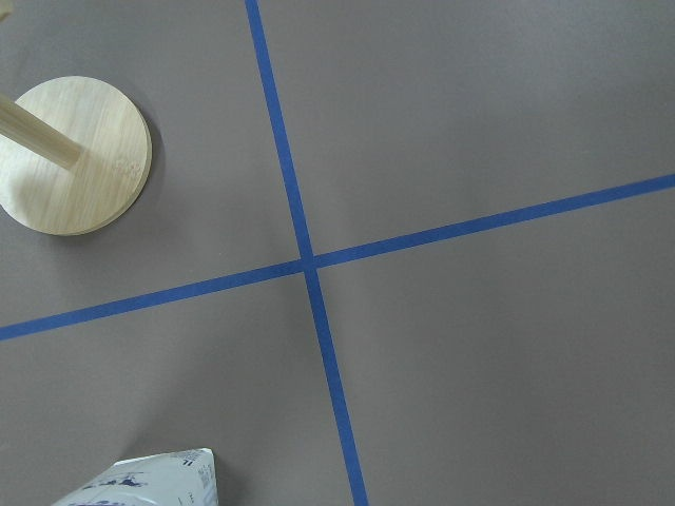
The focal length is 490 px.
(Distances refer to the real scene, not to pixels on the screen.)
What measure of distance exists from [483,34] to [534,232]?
165 millimetres

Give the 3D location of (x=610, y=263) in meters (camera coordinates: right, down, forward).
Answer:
(0.204, 0.005, 0.367)

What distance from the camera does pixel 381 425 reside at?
35.8 centimetres

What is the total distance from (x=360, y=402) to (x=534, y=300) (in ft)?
0.490

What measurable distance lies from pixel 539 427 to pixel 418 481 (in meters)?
0.096

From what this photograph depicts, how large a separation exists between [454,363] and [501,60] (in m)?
0.241

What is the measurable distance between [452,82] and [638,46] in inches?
5.92

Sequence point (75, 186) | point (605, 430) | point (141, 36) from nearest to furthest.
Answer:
point (605, 430) → point (75, 186) → point (141, 36)

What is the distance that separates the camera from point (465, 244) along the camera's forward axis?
37.3 centimetres

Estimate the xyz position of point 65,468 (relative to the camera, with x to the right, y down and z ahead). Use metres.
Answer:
(-0.202, 0.158, 0.363)

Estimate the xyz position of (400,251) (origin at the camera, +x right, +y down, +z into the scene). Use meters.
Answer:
(0.047, -0.003, 0.374)

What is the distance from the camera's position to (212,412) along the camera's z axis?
14.34 inches

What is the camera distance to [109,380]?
0.370 metres

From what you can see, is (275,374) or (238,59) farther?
(238,59)

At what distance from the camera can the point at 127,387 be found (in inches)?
14.53

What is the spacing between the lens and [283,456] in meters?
0.358

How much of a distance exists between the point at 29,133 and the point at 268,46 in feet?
0.620

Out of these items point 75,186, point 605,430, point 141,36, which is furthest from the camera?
point 141,36

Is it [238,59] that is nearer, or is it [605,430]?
[605,430]

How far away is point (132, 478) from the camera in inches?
11.47

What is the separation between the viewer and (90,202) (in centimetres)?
37.5

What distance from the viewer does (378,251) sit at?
1.230 ft
